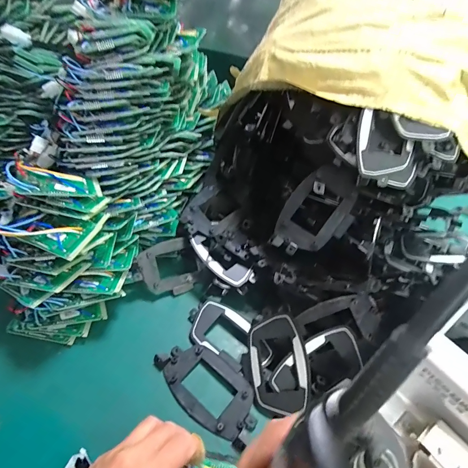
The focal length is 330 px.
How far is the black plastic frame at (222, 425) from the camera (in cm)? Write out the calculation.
Edges: (155, 354), (246, 445)
Real size ~ 14.0 cm
Size in pixels = sqrt((246 - 155)**2 + (445 - 354)**2) = 129 px
Distance from the camera = focal length * real size / size in pixels = 330 * 14.0 / 129 = 35.8 cm
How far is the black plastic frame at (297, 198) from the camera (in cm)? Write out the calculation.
Edges: (339, 167), (291, 254)
Real size ~ 11.1 cm
Size in pixels = sqrt((339 - 291)**2 + (254 - 167)**2) = 99 px
Distance from the camera = focal length * real size / size in pixels = 330 * 11.1 / 99 = 37.0 cm
